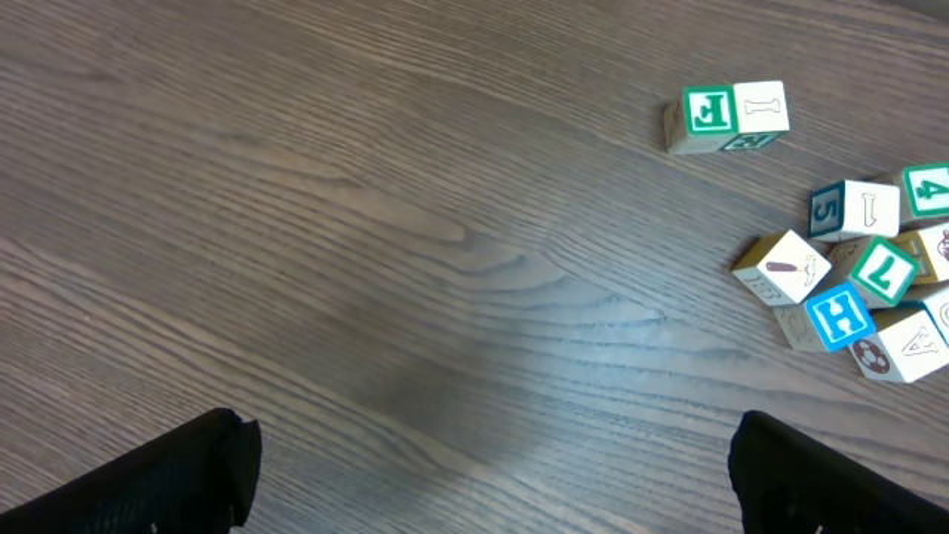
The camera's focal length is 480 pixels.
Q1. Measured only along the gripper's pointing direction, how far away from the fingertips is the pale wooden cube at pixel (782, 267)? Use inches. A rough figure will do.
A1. 7

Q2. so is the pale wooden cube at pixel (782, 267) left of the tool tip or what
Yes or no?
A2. no

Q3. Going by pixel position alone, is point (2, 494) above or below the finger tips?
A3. below

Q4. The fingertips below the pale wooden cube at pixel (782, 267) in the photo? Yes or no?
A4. yes

